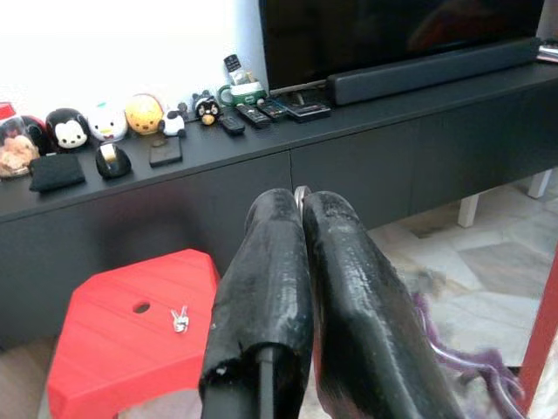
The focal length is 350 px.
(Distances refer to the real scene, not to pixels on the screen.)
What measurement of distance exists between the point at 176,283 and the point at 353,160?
1.769 feet

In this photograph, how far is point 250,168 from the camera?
83.6 cm

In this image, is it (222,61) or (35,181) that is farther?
(222,61)

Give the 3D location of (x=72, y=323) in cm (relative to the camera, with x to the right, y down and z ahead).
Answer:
(-34.2, 19.6, 57.7)

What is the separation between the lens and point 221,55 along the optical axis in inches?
42.37

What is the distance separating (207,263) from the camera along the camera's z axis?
2.240ft

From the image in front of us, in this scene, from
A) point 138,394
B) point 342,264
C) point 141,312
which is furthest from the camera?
point 141,312

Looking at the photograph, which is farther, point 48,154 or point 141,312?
point 48,154

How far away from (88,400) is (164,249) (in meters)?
0.41

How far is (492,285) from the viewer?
1.09 meters

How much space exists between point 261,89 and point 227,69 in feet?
0.40

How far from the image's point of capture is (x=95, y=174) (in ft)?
2.67

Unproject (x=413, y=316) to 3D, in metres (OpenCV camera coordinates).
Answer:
(0.024, 0.020, 0.061)

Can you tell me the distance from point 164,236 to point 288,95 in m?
0.57

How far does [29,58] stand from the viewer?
0.92 m

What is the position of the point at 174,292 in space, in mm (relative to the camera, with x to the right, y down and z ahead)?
(-181, 152, 608)

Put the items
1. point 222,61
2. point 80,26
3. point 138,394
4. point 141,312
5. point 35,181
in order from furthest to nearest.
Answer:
point 222,61 > point 80,26 > point 35,181 > point 141,312 > point 138,394

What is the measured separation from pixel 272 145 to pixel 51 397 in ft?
2.03

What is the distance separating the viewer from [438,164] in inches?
40.23

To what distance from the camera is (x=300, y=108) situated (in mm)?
983

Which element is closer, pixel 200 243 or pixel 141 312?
pixel 141 312

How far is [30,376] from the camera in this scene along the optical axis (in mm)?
920

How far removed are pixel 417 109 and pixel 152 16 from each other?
76.9 cm
